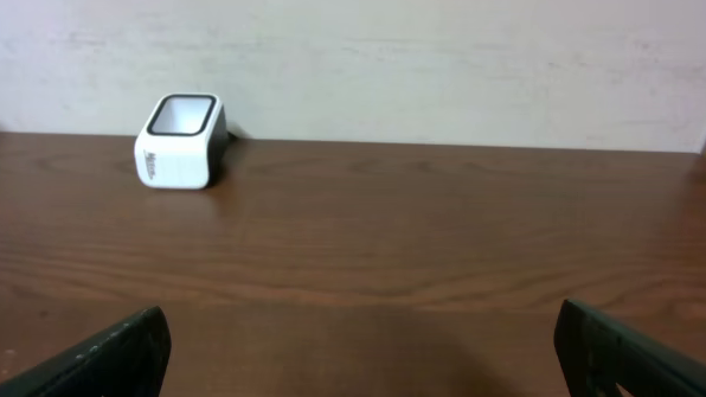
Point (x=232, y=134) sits 23.5 in from the camera.
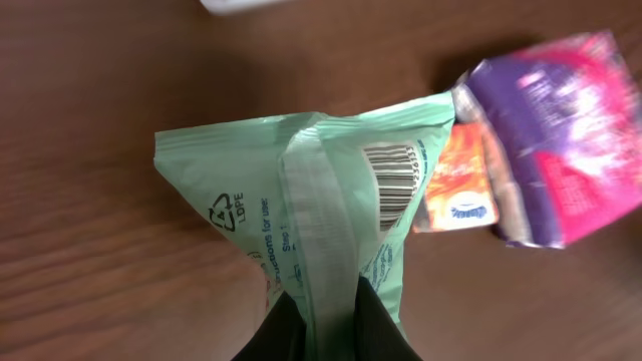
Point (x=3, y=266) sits 7.2 in from the camera.
